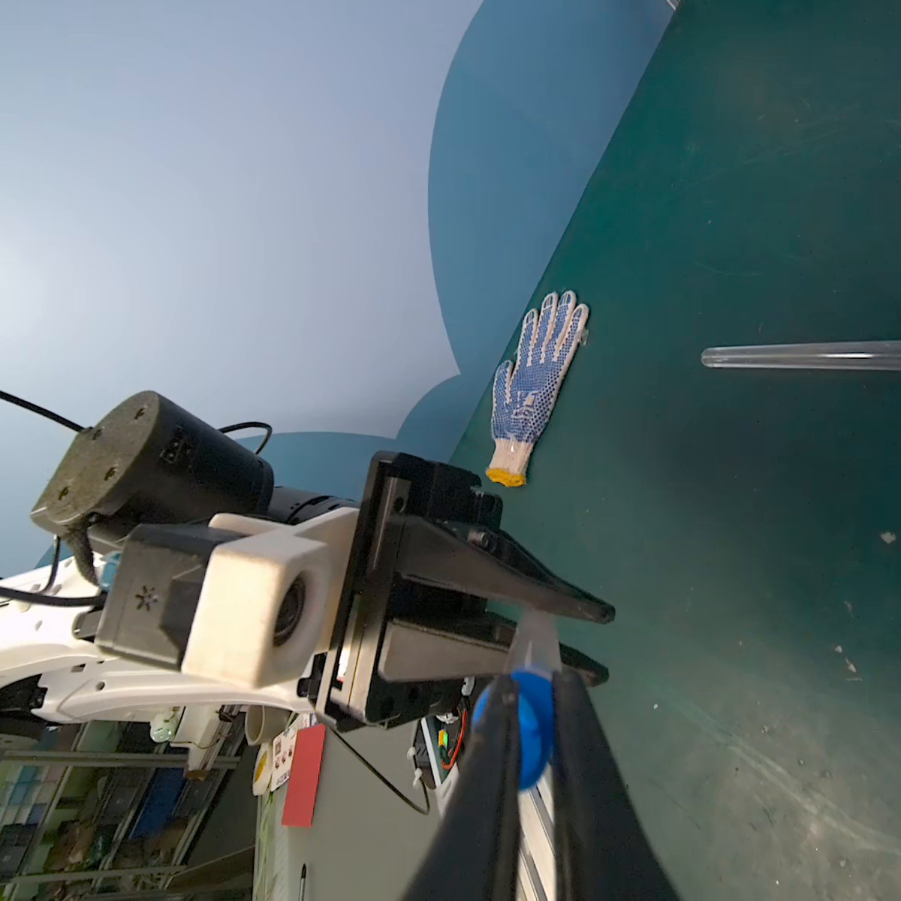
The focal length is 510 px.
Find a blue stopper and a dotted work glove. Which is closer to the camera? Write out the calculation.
Blue stopper: at (536, 689), depth ≈ 8.6 cm
Dotted work glove: at (526, 386), depth ≈ 56.8 cm
Compare the depths: 8.6 < 56.8
Answer: blue stopper
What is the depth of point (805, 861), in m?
0.24
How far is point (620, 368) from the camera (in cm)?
46.1
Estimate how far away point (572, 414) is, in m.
0.49
